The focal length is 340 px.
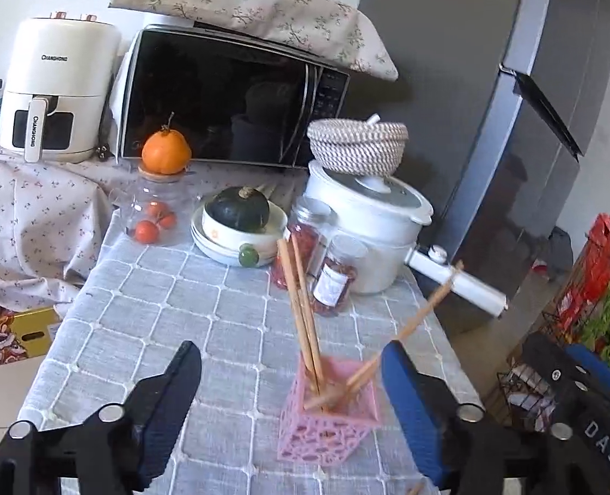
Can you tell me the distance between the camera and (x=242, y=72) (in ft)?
1.883

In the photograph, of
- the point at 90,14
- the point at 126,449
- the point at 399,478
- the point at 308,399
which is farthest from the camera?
the point at 90,14

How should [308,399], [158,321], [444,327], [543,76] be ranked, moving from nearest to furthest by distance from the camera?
[308,399] < [158,321] < [543,76] < [444,327]

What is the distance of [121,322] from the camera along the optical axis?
38.8 centimetres

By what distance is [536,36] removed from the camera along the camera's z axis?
0.465 metres

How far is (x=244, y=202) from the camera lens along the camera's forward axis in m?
0.567

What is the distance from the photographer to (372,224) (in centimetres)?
52.4

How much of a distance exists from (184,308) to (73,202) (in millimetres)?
325

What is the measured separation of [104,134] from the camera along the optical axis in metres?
0.595

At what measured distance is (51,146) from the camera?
1.607 ft

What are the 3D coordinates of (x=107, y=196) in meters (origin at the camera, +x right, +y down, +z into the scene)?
(-0.387, -0.105, 0.573)

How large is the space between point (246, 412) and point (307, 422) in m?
0.110

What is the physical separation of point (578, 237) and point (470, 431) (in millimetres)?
3012

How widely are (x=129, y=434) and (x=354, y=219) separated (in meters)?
0.483

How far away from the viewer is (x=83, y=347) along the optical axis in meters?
0.332

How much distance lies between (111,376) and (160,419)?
318 mm

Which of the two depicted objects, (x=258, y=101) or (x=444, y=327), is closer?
(x=258, y=101)

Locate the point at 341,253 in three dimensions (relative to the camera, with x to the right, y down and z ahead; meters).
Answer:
(0.053, 0.009, 0.485)

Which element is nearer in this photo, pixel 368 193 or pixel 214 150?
pixel 368 193

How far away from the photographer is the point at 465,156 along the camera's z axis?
667 millimetres

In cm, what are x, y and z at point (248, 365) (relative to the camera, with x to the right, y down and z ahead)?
(-7.1, 14.9, 40.0)

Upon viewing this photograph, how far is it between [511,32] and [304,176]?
0.617 m

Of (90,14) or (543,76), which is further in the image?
(543,76)
